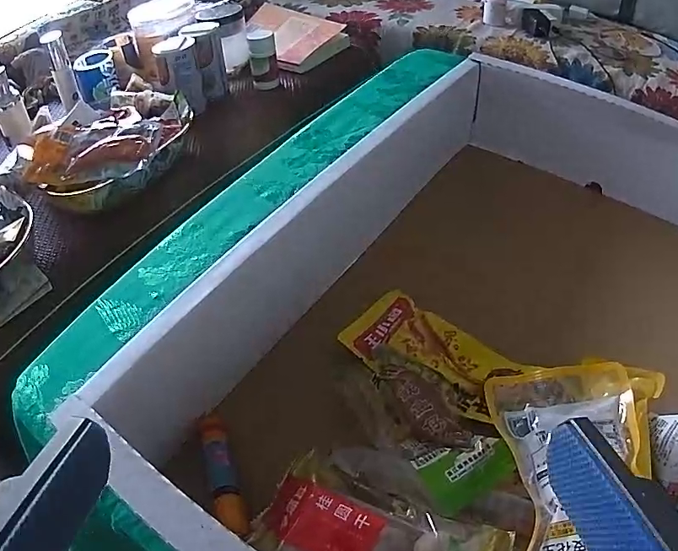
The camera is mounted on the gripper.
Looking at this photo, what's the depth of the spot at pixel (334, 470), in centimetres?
~26.6 cm

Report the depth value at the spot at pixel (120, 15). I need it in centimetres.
~101.9 cm

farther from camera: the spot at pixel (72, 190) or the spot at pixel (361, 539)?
the spot at pixel (72, 190)

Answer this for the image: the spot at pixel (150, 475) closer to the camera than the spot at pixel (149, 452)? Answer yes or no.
yes

